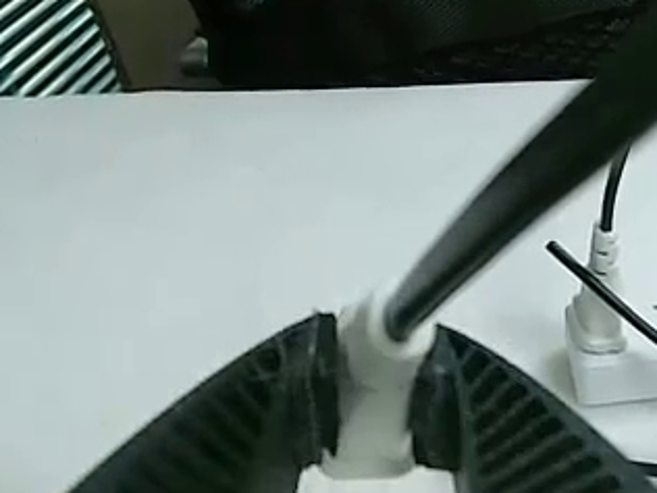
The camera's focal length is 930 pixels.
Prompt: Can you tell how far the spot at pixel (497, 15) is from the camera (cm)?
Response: Roughly 67.4 cm from the viewpoint.

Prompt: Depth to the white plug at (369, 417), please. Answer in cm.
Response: That's 13.2 cm.

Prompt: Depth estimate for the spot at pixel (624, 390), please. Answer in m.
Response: About 0.286 m.

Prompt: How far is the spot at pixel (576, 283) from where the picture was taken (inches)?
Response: It's roughly 13.3 in from the lens.

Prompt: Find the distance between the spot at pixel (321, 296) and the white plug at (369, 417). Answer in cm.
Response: That's roughly 22.8 cm.

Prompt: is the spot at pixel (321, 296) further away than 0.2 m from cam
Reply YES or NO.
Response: YES

